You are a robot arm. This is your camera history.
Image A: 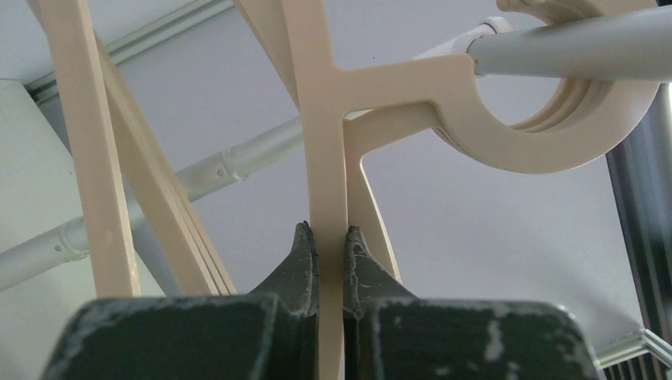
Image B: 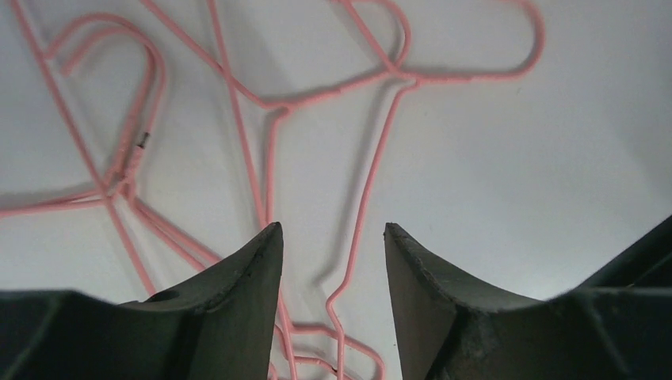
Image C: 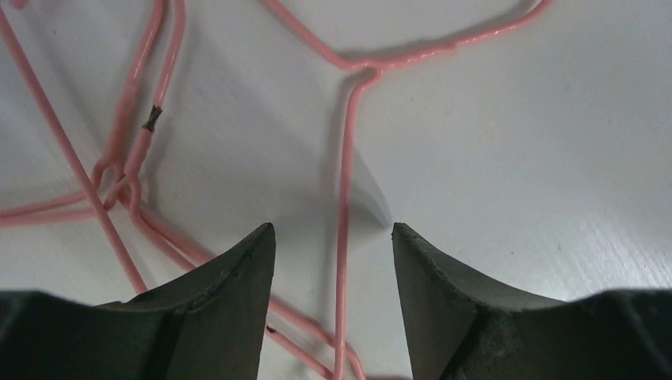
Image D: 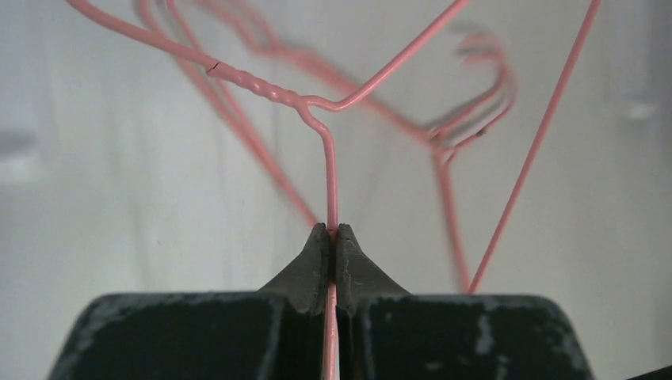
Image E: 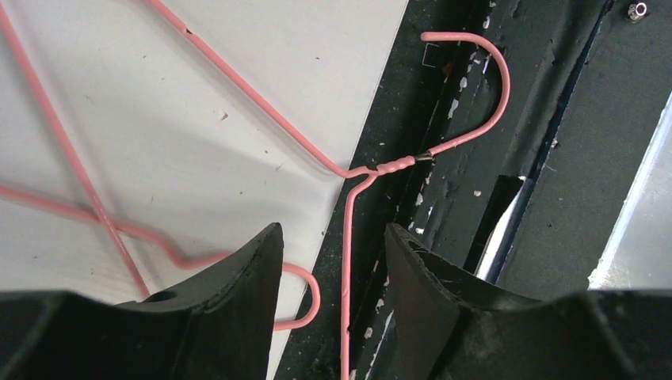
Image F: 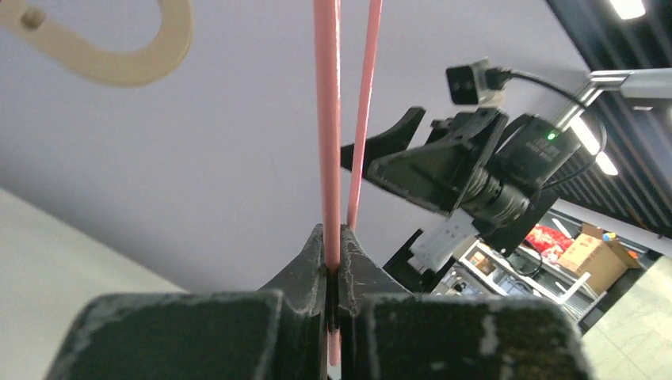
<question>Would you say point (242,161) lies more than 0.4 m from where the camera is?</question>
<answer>yes</answer>
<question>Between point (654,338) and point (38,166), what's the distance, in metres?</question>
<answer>4.556</answer>
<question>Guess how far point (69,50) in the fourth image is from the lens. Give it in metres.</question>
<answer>0.200</answer>
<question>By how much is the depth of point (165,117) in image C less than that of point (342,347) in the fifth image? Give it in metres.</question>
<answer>0.046</answer>
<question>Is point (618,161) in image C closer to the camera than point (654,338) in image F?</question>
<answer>yes</answer>
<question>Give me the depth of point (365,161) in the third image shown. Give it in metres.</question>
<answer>0.154</answer>
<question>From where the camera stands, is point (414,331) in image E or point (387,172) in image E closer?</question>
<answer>point (414,331) in image E</answer>
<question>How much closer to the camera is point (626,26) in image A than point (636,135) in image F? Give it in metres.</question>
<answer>2.544</answer>
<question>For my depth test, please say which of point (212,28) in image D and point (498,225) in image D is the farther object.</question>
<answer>point (498,225) in image D</answer>
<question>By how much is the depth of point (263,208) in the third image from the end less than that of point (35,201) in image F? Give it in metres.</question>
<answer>0.356</answer>
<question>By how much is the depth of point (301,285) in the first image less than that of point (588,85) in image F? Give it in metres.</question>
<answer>0.703</answer>
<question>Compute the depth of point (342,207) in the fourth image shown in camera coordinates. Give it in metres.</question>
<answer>0.256</answer>
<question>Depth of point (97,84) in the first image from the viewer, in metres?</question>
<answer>0.119</answer>
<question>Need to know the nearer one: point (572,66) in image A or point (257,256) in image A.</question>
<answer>point (572,66) in image A</answer>
